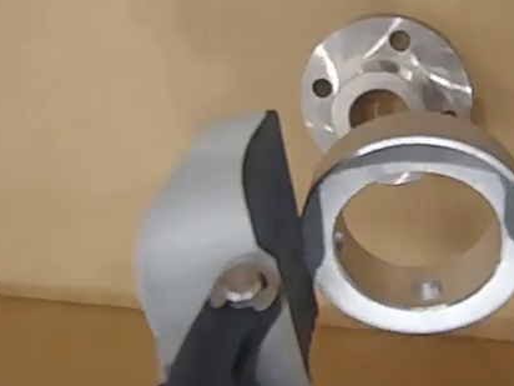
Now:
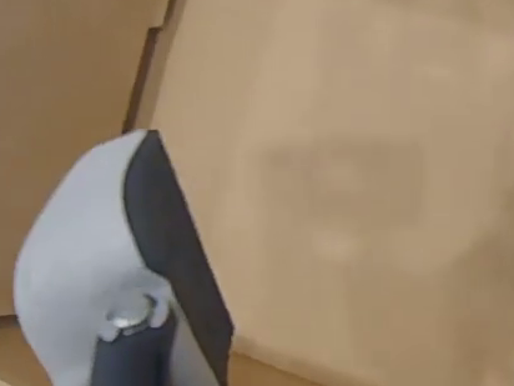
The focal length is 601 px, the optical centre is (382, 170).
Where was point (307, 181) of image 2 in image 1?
[41, 106]
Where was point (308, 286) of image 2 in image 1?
[93, 217]
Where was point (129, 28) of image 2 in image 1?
out of view
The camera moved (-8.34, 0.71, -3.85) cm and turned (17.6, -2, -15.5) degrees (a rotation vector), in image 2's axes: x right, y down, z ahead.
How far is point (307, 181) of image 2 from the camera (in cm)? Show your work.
Same point in image 1: (41, 106)
Lens distortion: too large to triangulate
Estimated depth ≈ 26.0 cm
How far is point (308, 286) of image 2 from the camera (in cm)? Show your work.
Same point in image 1: (93, 217)
Lens distortion: small
With the camera's turn undone = (93, 217) rotated by (-17.6, 2, 15.5) degrees = (76, 326)
Parallax in x = 76 − 308 = -232 px
Pixels from centre = 76 − 382 = -306 px
Depth = (focal length × move right − pixels from centre × move ahead) / parallax = (601 × (-8.34) − (-306) × (-3.85)) / (-232) = (-5012.34 − 1178.1) / (-232) = -6190.44 / (-232) = 26.7 cm
